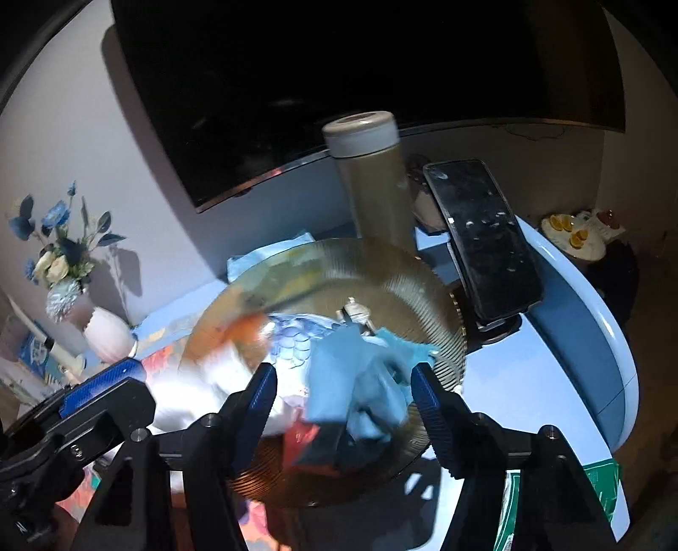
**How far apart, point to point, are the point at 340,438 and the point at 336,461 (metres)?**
0.022 m

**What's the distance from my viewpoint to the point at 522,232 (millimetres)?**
209 mm

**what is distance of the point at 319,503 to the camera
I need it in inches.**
5.1 in

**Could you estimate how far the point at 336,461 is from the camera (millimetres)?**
166 mm

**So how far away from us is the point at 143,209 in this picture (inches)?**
13.2 in

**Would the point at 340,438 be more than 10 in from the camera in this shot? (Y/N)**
N

